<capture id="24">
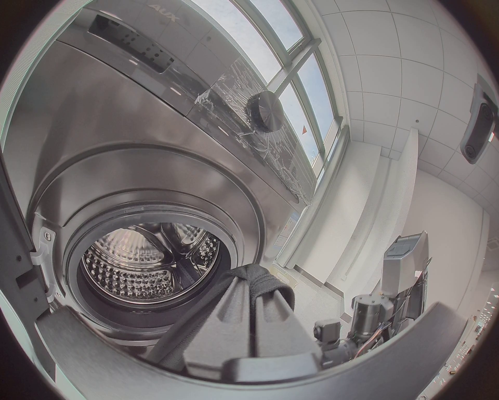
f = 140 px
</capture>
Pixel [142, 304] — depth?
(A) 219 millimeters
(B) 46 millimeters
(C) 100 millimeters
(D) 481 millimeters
A
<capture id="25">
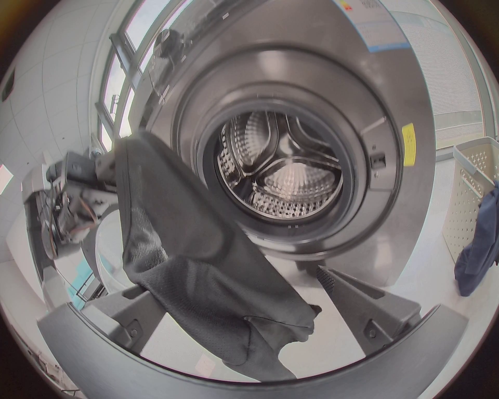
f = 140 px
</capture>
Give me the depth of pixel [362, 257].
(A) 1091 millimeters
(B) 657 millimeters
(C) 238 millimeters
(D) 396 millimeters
C
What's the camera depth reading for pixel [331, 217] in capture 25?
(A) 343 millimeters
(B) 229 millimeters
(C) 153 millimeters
B
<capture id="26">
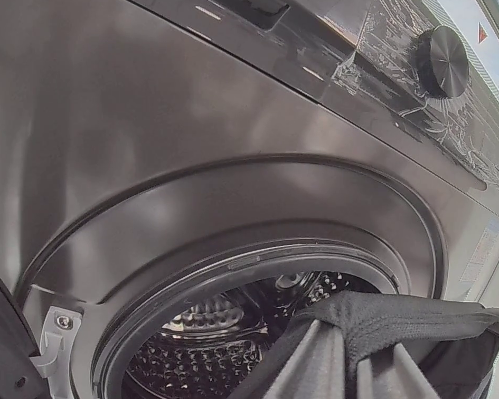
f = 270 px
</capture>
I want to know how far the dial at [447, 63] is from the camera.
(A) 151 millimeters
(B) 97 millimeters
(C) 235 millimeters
A
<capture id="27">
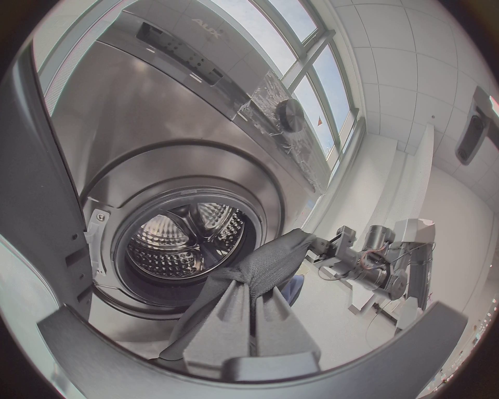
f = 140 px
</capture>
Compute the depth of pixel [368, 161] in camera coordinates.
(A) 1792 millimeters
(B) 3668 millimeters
A
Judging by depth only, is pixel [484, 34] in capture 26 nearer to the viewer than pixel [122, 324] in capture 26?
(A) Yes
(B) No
B
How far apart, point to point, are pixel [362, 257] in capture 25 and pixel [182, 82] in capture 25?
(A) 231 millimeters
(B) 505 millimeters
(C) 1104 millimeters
B
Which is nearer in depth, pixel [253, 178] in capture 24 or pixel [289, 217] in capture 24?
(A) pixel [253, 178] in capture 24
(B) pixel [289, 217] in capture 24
A
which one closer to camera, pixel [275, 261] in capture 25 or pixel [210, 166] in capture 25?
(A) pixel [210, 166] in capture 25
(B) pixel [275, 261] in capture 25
A
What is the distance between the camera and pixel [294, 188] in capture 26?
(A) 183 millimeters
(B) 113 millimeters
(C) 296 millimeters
A
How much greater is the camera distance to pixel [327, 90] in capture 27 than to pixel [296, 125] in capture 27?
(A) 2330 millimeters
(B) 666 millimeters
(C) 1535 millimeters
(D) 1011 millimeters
D
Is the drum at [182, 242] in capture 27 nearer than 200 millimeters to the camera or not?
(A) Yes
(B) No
B
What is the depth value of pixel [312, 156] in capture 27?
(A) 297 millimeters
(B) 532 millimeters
A
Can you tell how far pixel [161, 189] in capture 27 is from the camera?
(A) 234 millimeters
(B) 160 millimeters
B
